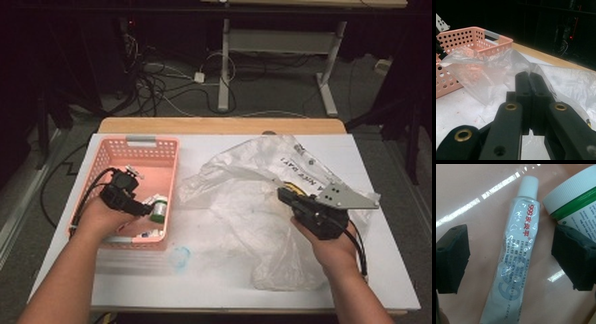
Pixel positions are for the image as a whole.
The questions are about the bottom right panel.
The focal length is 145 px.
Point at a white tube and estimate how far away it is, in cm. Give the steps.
Location: (517, 246)
Endpoints: (501, 248), (530, 256)
Size in pixels = √((530 - 501)² + (256 - 248)²) = 30 px
Actual size ≈ 2.1 cm
Distance from the camera = focal length · actual size / size in pixels = 145 · 2.1 / 30 = 10.2 cm
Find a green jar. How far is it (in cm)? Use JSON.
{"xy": [594, 210], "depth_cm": 8.1}
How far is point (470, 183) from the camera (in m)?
0.12
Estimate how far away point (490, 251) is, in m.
0.11
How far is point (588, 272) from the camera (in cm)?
7.0
